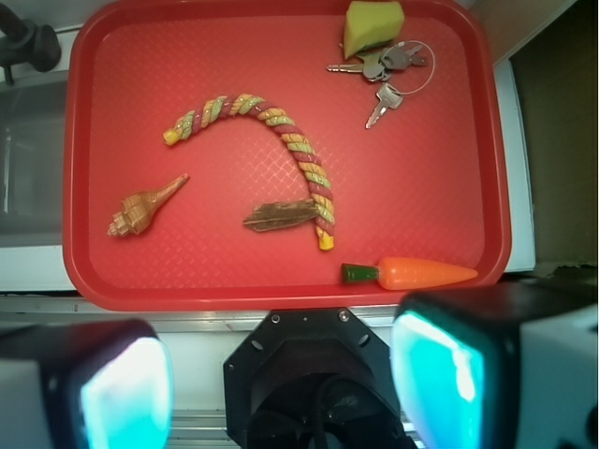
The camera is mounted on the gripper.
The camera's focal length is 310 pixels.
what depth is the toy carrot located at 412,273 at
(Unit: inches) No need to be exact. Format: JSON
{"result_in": 11}
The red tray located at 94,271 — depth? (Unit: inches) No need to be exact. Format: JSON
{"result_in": 11}
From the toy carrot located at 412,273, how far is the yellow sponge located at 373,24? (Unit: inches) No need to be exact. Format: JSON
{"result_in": 9}
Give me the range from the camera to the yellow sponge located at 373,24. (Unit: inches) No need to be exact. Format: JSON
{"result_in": 10}
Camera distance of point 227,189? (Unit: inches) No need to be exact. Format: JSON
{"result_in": 11}
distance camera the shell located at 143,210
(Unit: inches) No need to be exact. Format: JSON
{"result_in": 10}
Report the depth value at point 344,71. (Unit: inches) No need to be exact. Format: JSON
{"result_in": 12}
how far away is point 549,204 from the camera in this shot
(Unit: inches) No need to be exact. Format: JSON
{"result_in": 11}
